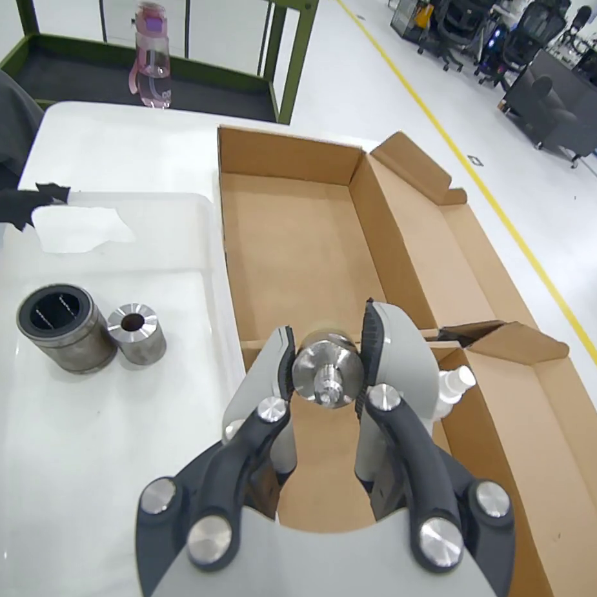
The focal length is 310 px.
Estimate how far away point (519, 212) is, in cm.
206.9
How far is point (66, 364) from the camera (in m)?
0.26
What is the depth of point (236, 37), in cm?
143.3
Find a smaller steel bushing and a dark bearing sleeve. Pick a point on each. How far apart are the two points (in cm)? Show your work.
Smaller steel bushing: pixel (139, 332), depth ≈ 26.1 cm
Dark bearing sleeve: pixel (64, 328), depth ≈ 22.6 cm
Gap in the image plane ≈ 3.6 cm
Depth gap = 26.1 - 22.6 = 3.5 cm
Total distance = √(gap in the image plane² + depth gap²) = √(3.6² + 3.5²) = 5.0 cm
